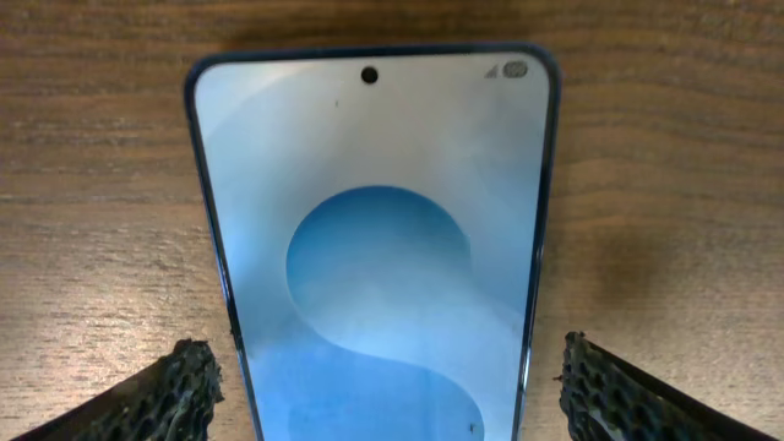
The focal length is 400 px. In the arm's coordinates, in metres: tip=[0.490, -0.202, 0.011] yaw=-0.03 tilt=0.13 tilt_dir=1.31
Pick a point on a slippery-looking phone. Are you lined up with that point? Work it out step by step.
Slippery-looking phone: pixel (374, 151)
Going straight down, the gripper lands at: (389, 348)
Error right in the picture ≈ -0.003 m
Error up in the picture ≈ 0.050 m
Picture right, in the arm's axes = (cos(yaw), sin(yaw)) = (cos(-0.03), sin(-0.03)) = (1.000, -0.030)
Picture up, in the arm's axes = (-sin(yaw), cos(yaw)) = (0.030, 1.000)
Move = error right · picture right + error up · picture up = -0.003 · (1.000, -0.030) + 0.050 · (0.030, 1.000) = (-0.002, 0.050) m
Goal = tip + move = (0.490, -0.202) + (-0.002, 0.050) = (0.488, -0.152) m
Length of the move = √((-0.002)² + 0.050²) = 0.050 m
Lined up (within 0.02 m)? 0.050 ≥ 0.02, so no
